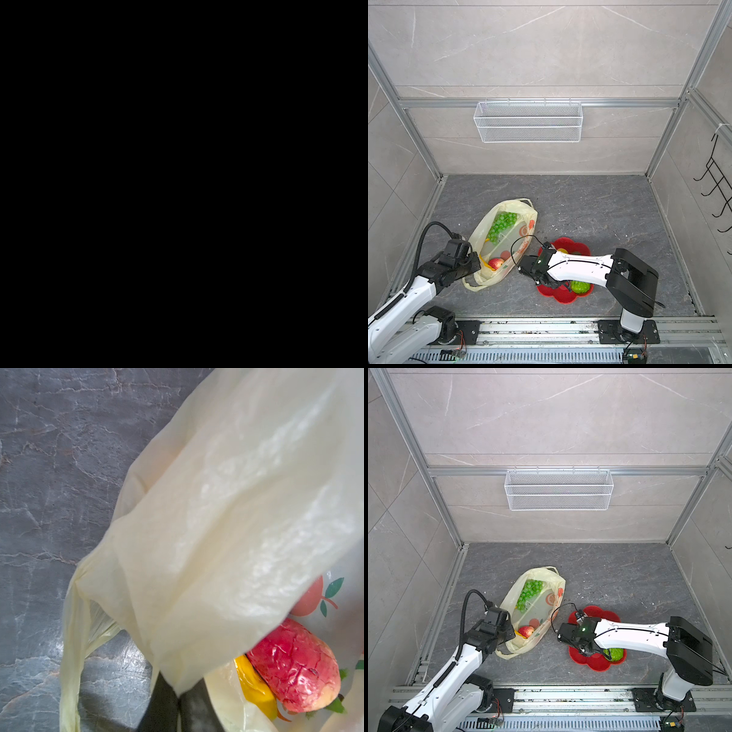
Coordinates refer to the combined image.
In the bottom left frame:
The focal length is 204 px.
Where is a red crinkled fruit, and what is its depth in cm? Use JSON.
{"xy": [295, 667], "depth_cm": 13.1}
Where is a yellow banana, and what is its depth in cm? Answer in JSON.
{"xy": [255, 683], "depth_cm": 13.8}
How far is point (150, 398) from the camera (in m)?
0.15
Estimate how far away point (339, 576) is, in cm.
18.6
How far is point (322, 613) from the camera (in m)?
0.18
